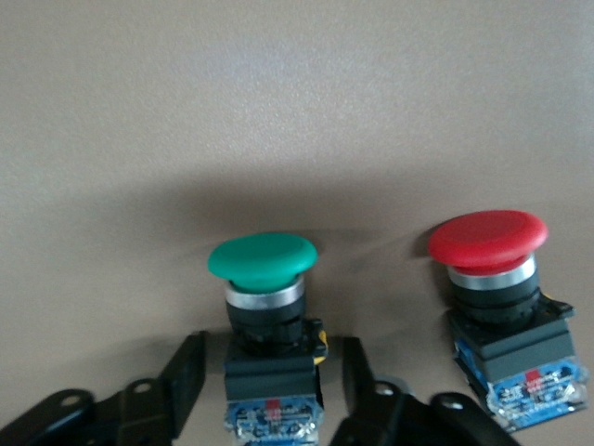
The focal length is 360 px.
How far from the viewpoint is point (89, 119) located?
13.7 centimetres

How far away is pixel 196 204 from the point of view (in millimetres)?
144

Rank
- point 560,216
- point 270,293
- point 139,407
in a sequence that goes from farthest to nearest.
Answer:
1. point 560,216
2. point 270,293
3. point 139,407

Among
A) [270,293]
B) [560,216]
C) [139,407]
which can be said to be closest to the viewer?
[139,407]

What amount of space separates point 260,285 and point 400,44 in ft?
0.340

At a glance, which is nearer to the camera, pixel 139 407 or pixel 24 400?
pixel 139 407

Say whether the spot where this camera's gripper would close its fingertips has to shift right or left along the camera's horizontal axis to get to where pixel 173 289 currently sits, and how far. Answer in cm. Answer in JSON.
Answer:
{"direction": "left", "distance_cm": 4.2}

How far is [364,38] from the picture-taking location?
134 mm

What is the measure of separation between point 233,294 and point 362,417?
0.190 ft

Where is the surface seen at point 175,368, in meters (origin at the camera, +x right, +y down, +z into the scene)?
(-0.044, 0.052, 0.128)

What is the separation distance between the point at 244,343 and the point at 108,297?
2.51 inches

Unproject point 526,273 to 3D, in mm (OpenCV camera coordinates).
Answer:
(78, 17, 122)

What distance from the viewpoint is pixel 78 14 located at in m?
0.130

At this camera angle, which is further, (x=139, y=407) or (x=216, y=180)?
(x=216, y=180)

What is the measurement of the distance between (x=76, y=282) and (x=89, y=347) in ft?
0.097

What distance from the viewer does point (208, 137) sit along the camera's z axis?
0.456 ft

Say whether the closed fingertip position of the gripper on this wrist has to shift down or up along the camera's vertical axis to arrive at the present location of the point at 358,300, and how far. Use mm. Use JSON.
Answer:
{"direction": "up", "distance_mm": 27}

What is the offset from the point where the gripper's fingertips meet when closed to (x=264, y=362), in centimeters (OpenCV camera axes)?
(-0.2, -1.0, -3.4)

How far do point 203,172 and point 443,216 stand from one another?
0.098 m

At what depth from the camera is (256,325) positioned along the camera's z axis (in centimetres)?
12.8

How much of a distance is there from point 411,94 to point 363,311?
9.0cm

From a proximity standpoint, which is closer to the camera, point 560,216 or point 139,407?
point 139,407

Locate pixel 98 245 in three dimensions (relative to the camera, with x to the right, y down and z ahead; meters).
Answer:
(-0.082, 0.009, 0.146)

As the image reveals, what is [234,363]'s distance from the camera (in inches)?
5.13

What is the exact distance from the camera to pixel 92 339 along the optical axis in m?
0.153

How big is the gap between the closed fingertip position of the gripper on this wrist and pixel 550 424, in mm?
132

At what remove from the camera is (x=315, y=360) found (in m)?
0.132
